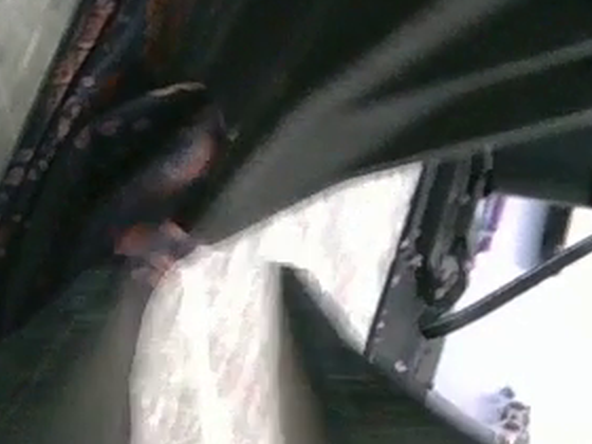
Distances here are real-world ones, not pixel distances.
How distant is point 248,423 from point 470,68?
159 millimetres

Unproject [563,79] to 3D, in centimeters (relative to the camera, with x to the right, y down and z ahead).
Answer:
(4.4, -2.4, 15.4)

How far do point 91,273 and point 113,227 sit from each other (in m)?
0.024

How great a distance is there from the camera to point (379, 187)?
0.353 m

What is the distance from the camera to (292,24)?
132mm

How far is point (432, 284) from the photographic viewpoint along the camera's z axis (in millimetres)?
437

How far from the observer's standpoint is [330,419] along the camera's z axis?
86 mm

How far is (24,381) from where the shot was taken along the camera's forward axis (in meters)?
0.092

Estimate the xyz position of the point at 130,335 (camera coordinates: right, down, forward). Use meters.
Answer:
(-0.025, 0.017, 0.136)

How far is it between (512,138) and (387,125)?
2.4 centimetres

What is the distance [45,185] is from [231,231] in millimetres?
33

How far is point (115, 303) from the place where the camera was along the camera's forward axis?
122 millimetres

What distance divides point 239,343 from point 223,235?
0.097m

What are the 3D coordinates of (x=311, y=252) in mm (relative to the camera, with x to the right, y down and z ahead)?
(5, 9, 294)

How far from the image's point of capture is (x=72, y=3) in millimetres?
155

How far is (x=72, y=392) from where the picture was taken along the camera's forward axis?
3.61 inches

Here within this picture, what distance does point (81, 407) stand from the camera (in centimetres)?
9.4
